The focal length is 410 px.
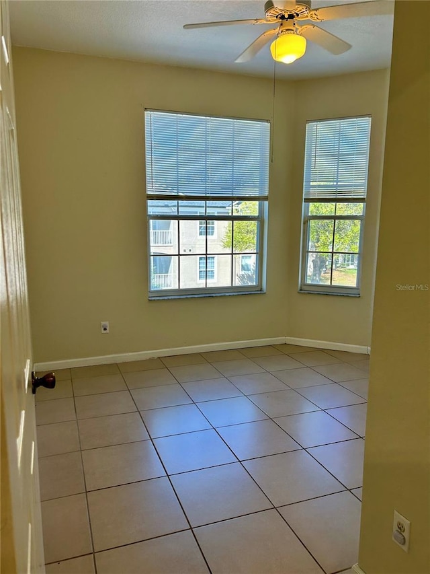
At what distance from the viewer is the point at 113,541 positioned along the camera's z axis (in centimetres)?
178

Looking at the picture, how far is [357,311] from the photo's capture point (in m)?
4.20

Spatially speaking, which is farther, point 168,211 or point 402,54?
point 168,211

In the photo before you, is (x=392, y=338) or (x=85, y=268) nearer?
(x=392, y=338)

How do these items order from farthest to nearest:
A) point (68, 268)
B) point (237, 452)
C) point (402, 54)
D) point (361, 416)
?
point (68, 268), point (361, 416), point (237, 452), point (402, 54)

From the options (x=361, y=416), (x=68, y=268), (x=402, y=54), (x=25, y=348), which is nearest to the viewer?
(x=25, y=348)

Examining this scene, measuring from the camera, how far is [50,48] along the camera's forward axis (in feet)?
10.8

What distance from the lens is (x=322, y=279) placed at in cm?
435

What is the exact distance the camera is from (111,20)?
280 centimetres

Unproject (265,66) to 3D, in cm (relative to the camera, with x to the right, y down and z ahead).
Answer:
(46, -199, 370)

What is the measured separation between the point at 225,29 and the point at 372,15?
3.81 feet

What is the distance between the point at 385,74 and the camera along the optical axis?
3.75 metres

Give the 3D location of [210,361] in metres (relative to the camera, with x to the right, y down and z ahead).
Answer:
(-0.04, 0.73, 3.99)

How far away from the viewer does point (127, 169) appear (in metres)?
3.70

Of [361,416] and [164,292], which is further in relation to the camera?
[164,292]

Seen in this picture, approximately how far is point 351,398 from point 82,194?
283 centimetres

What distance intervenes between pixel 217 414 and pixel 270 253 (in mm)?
1989

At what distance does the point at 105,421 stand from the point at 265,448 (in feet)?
3.64

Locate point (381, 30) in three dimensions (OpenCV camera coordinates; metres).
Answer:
(1.19, -1.83, 2.92)

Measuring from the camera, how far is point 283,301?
177 inches

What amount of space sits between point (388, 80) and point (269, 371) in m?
2.87

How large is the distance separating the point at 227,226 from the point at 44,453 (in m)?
2.65
